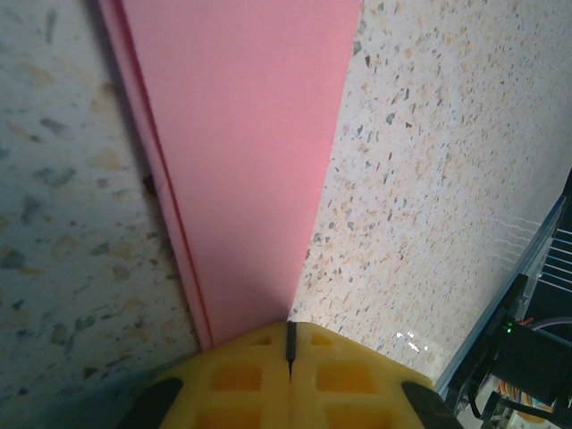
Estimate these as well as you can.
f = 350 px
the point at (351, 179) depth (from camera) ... 9.5cm
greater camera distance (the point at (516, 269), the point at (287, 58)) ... the point at (516, 269)
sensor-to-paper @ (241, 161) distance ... 6.5cm
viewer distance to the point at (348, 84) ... 8.1cm
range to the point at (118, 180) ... 5.1cm
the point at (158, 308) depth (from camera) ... 6.3cm
